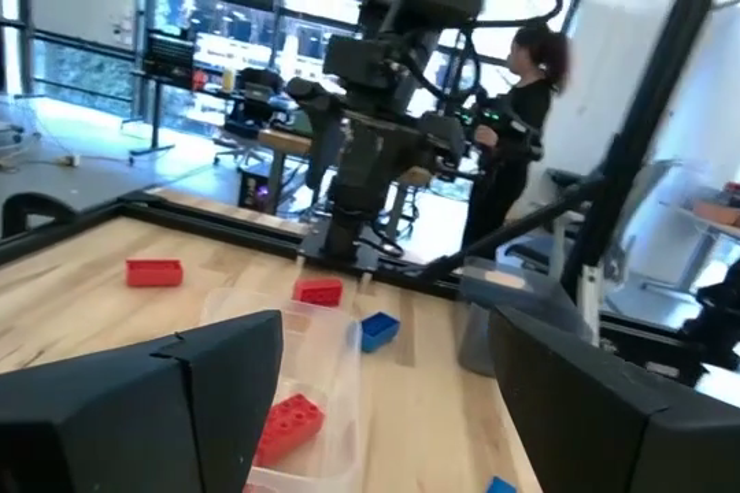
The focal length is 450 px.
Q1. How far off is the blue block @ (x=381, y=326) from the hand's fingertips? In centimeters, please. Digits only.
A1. 43.3

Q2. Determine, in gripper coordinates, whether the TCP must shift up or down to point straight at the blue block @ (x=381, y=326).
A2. down

